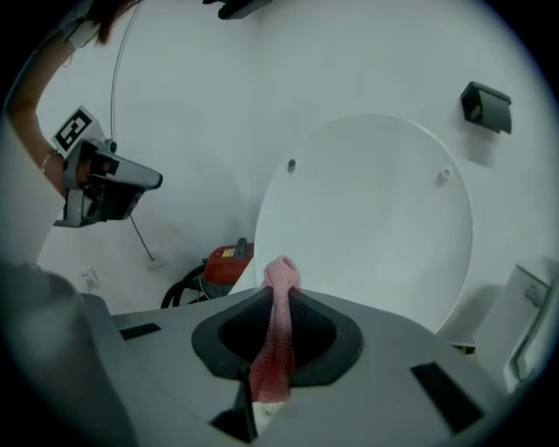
### Next: the cloth @ column 278, row 341 or the spot at column 323, row 190, which is closer to the camera?
the cloth @ column 278, row 341

### How far does the camera sit from the spot at column 175, row 244?
0.552 meters

### distance from camera to the spot at column 389, row 157?
0.159 meters

### Could you estimate how far the spot at column 221, row 115 is from the camera?
0.565 meters

### Report the depth value at the spot at column 275, row 334.
0.086 meters

### Give me the range from the camera to the spot at column 380, row 263.
0.175 meters

### Can you tell how far the spot at column 348, row 255 is from the camera?
0.206 meters

